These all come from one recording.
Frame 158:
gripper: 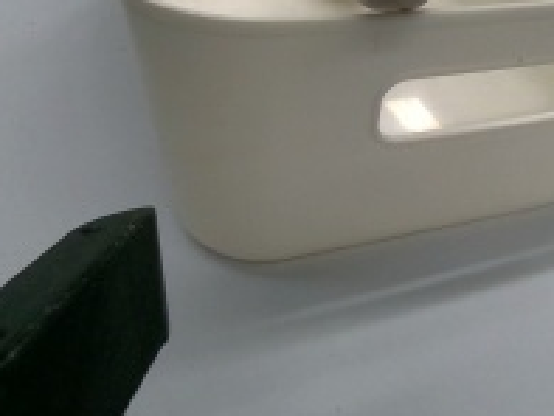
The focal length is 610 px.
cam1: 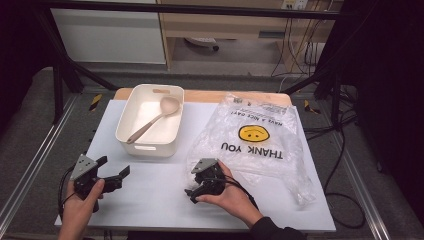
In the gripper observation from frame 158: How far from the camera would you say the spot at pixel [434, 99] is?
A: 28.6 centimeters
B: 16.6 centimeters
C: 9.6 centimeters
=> A
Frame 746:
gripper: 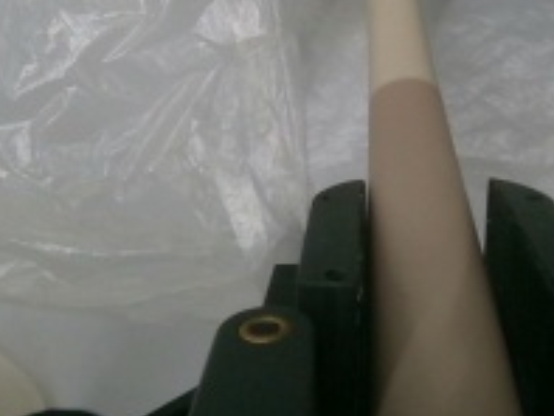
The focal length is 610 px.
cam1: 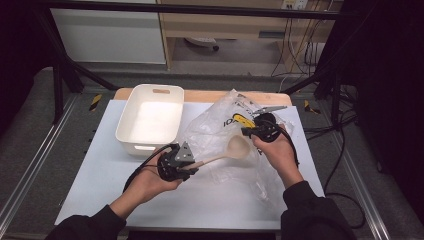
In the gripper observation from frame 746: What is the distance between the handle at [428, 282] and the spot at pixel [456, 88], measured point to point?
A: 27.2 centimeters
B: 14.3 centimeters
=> B
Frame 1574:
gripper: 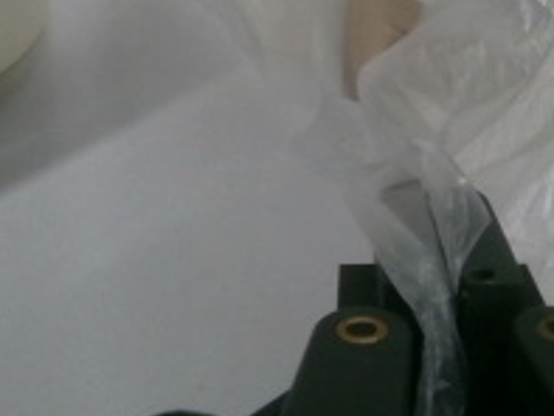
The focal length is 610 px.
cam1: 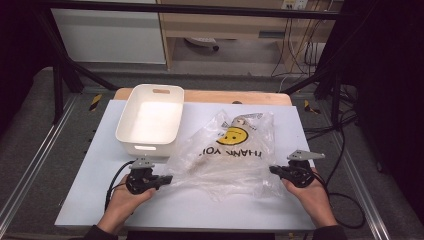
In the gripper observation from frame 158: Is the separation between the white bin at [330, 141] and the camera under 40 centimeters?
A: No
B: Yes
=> B
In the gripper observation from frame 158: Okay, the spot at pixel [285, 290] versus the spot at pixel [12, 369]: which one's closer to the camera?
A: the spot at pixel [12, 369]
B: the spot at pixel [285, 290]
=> A
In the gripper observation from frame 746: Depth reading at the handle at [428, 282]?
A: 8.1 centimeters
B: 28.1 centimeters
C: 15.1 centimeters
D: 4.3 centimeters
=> A
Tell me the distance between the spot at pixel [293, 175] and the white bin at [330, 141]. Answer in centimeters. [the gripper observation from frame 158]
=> 1.6 centimeters
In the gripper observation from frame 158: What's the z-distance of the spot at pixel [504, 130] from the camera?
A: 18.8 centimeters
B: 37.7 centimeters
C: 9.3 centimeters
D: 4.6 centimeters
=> A
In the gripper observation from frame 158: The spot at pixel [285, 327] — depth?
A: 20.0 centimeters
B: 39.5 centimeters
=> A
